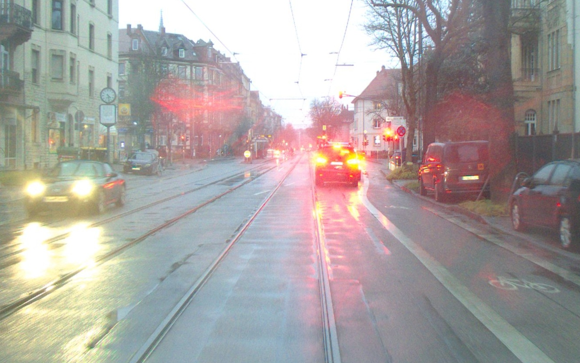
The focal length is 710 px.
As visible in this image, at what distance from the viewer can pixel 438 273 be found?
29.8ft

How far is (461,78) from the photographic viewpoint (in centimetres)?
4423

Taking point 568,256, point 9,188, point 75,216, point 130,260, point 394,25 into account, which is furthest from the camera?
point 394,25

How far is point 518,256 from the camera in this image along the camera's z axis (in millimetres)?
10791

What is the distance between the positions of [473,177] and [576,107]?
71.5 feet

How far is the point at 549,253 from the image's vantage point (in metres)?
11.3

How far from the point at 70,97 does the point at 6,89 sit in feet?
29.2

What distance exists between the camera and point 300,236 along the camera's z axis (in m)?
12.7

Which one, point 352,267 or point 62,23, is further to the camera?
point 62,23

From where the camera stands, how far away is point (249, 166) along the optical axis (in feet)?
238

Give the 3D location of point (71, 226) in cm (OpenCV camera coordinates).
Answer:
(-436, 85, 1451)

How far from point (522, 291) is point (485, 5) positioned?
1145 centimetres

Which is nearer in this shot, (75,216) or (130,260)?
(130,260)

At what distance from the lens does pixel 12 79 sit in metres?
39.2

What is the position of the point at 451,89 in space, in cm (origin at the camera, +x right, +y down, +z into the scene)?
(1025, -552, 4440)

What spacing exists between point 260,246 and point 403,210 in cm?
813

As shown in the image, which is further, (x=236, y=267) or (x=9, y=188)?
(x=9, y=188)

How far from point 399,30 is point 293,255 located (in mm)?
29753

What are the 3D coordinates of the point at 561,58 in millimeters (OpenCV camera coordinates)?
(16281, -7017, 41595)

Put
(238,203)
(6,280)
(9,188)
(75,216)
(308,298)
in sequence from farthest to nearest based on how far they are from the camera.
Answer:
(9,188) > (238,203) > (75,216) > (6,280) > (308,298)

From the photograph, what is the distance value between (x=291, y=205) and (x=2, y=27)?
26.6 m

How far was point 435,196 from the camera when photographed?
72.6 ft

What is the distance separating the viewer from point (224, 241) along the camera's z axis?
11.9 metres
